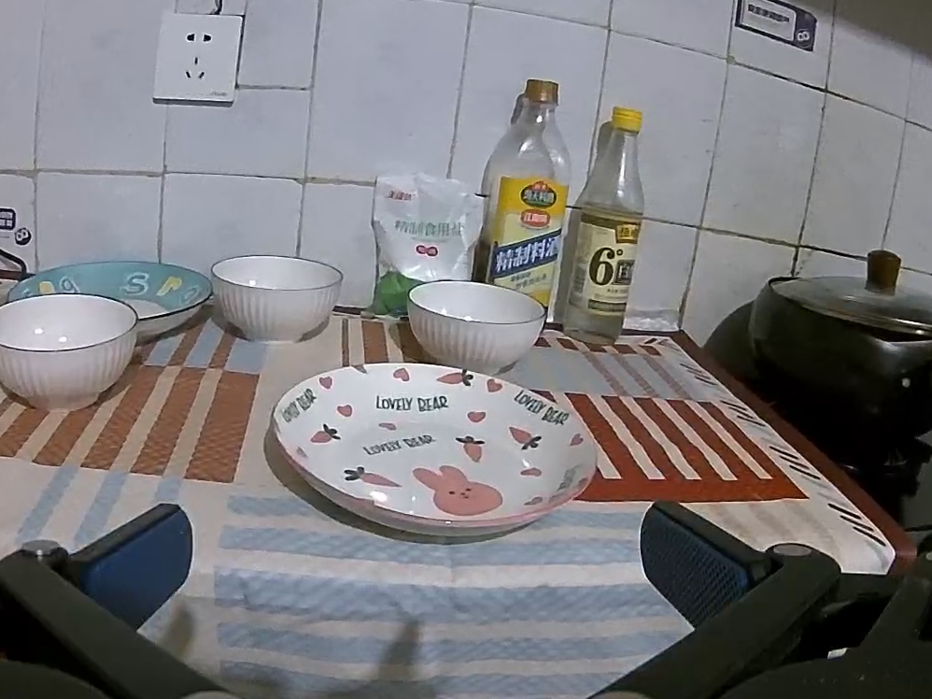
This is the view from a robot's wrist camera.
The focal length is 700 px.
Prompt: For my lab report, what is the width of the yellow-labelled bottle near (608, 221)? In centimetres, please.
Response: 6.7 centimetres

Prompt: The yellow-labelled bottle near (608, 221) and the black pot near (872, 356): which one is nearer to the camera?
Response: the black pot

